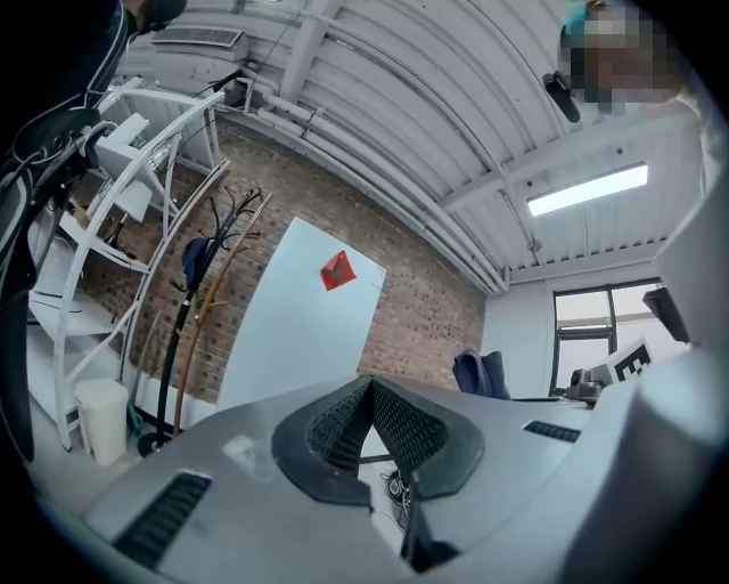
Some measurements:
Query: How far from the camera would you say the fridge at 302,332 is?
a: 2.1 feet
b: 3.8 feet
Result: a: 2.1 feet
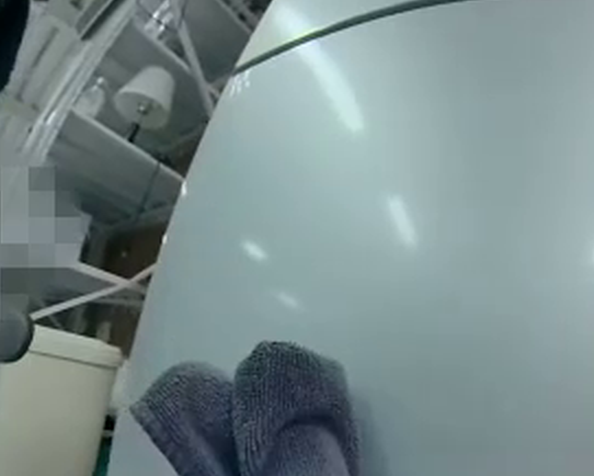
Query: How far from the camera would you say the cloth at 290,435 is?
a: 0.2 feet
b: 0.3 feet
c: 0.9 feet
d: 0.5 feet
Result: b: 0.3 feet
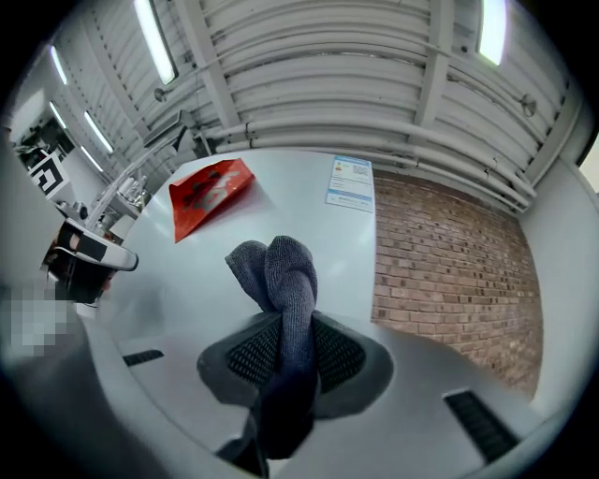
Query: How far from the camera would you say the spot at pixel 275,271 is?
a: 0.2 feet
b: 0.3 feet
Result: b: 0.3 feet
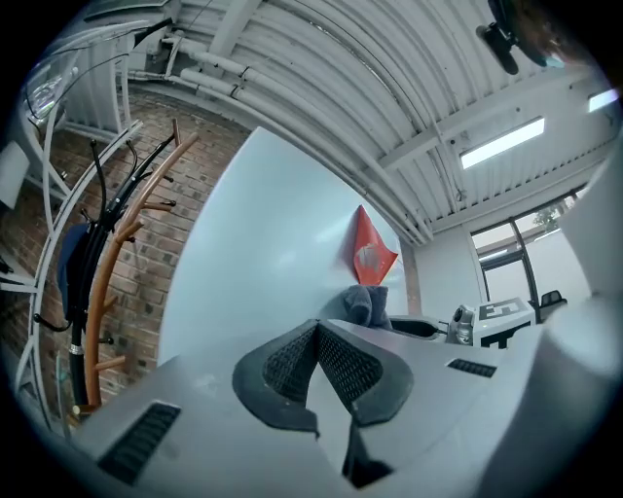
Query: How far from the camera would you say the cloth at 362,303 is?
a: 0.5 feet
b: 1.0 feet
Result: a: 0.5 feet
